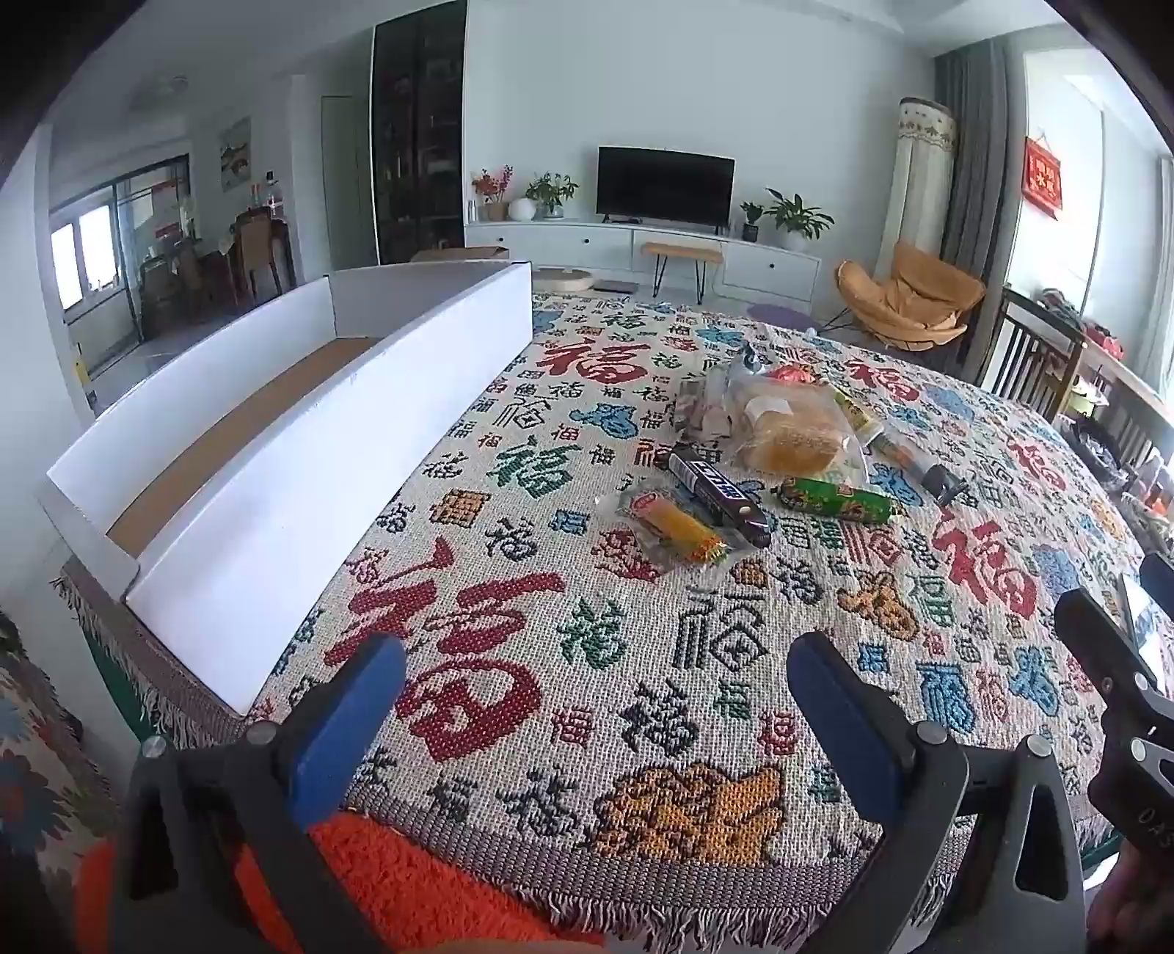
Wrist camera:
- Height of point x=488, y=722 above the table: 0.0cm
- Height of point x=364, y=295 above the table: 7.2cm
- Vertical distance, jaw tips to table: 8.5cm
